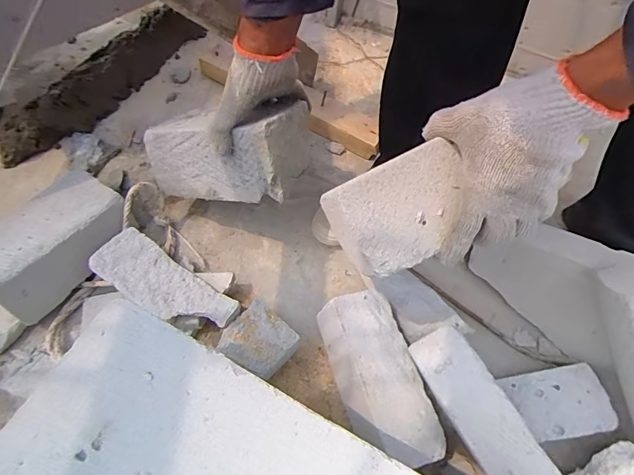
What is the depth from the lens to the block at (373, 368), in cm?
51.1
